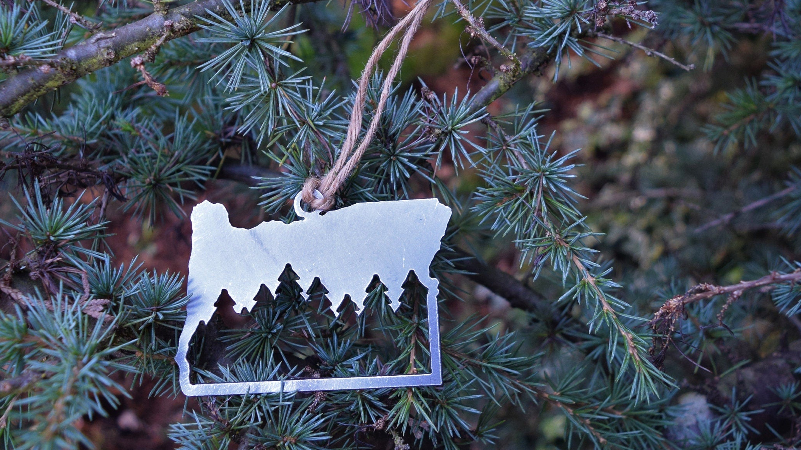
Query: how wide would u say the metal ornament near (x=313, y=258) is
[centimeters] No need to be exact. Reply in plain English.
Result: Something like 8 cm.
